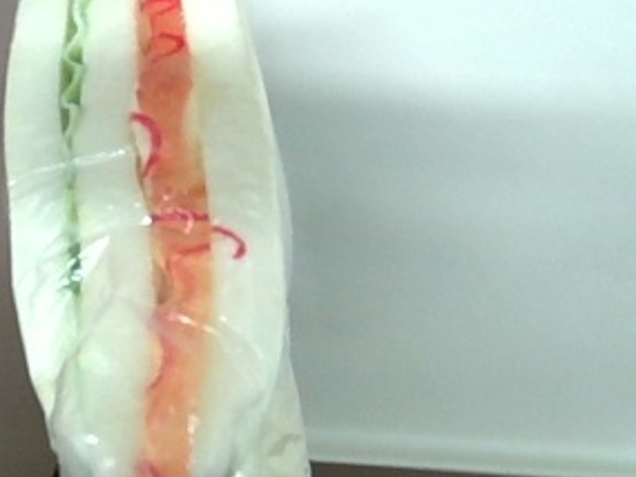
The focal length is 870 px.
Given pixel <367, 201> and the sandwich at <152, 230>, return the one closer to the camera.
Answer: sandwich at <152, 230>
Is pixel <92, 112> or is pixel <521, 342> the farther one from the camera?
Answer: pixel <521, 342>
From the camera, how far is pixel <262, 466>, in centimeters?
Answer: 13.2
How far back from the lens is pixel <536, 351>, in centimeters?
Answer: 41.4
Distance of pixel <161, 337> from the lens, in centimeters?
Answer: 13.1
